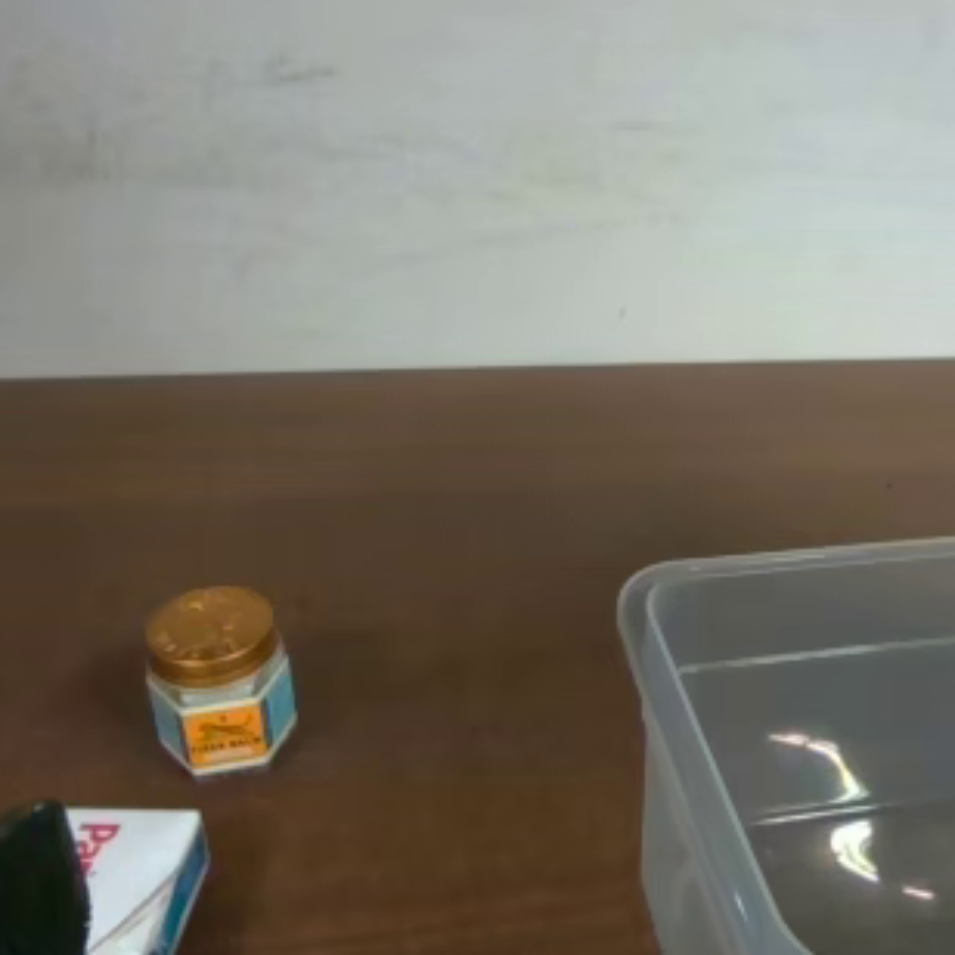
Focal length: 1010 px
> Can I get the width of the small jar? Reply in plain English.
For the small jar, the width is 4.2 centimetres.
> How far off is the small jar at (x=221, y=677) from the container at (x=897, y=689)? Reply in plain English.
From the container at (x=897, y=689) to the small jar at (x=221, y=677) it is 20.3 centimetres.
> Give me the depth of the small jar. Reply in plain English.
The small jar has a depth from the camera of 30.5 centimetres.
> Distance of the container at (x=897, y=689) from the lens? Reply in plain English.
Seen from the camera, the container at (x=897, y=689) lies at a depth of 29.6 centimetres.
